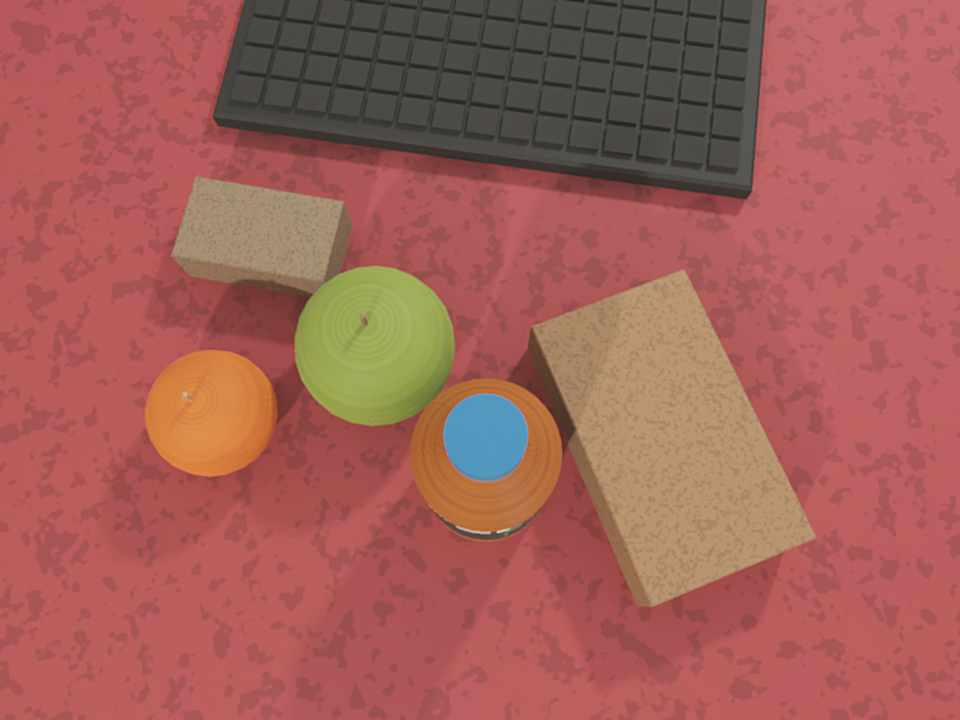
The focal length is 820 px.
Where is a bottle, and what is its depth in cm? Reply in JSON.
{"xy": [486, 458], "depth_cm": 28.7}
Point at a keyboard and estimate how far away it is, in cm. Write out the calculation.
Location: (513, 83)
Edges: (228, 59), (758, 100)
Size in pixels = sqrt((758 - 228)**2 + (100 - 59)**2) = 532 px
Physical size ~ 29.9 cm
Depth = focal length * physical size / size in pixels = 820 * 29.9 / 532 = 46.1 cm
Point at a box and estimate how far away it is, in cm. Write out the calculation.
Location: (262, 237)
Edges: (181, 223), (345, 252)
Size in pixels = sqrt((345 - 181)**2 + (252 - 223)**2) = 167 px
Physical size ~ 8.4 cm
Depth = focal length * physical size / size in pixels = 820 * 8.4 / 167 = 41.2 cm
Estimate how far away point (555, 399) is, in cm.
40.4
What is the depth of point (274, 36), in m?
0.46
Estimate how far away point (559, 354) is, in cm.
39.0
